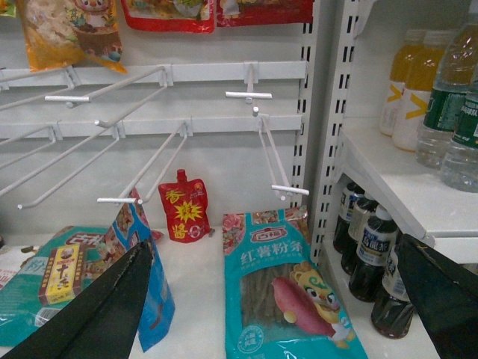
How far is the teal snack bag at pixel (287, 291) from my fingertips? Tell me briefly. -> Looks like 42.2 cm.
